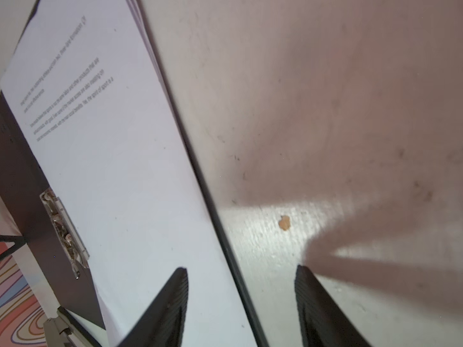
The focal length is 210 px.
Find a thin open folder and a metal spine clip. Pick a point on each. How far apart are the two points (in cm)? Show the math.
Thin open folder: pixel (19, 179), depth ≈ 28.8 cm
Metal spine clip: pixel (64, 234), depth ≈ 25.4 cm
Offset in the image plane ≈ 10.6 cm
Depth offset = 28.8 - 25.4 = 3.4 cm
Distance = √(offset in the image plane² + depth offset²) = √(10.6² + 3.4²) = 11.1 cm
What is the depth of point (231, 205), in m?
0.111
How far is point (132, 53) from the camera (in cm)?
11.2
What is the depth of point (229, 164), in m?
0.103
